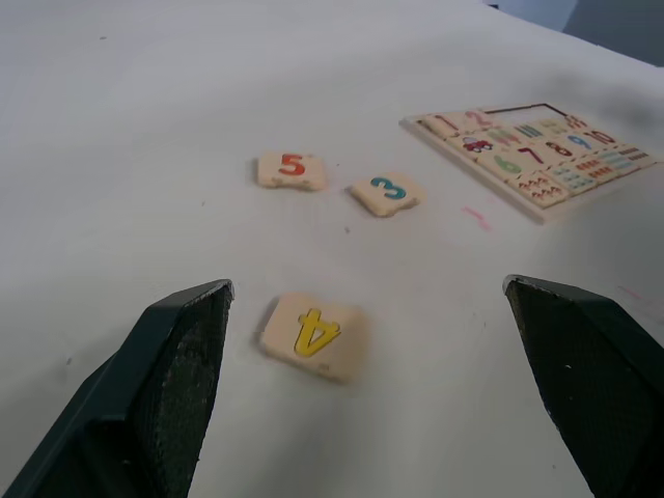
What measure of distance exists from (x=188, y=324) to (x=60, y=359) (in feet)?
0.246

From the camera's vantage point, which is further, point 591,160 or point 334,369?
point 591,160

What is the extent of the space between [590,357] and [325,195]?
6.19 inches

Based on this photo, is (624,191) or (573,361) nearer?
(573,361)

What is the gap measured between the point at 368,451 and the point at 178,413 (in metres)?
0.071

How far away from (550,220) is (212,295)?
8.54 inches

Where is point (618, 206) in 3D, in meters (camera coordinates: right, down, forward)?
(0.193, -0.028, 0.270)

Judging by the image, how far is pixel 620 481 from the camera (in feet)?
0.208

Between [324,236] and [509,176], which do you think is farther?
[509,176]

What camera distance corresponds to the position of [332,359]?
0.444 ft

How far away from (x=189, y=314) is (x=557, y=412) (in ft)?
0.245

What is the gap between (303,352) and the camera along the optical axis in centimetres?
13.5

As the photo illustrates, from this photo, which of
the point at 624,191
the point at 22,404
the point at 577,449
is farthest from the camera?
the point at 624,191

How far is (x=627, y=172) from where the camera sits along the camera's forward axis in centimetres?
30.9

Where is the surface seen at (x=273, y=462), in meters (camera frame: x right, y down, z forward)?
(-0.016, 0.059, 0.113)

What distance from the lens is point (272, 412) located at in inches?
4.86

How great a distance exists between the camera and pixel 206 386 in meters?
0.085

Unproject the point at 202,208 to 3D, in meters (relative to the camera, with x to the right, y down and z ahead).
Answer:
(-0.059, -0.018, 0.186)

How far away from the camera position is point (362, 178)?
9.10 inches

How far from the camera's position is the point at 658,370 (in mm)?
60

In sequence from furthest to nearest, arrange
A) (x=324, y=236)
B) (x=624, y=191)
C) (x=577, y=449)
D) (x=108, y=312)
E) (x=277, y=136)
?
1. (x=624, y=191)
2. (x=277, y=136)
3. (x=324, y=236)
4. (x=108, y=312)
5. (x=577, y=449)

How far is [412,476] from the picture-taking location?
0.118 metres

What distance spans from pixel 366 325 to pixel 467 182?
141 mm
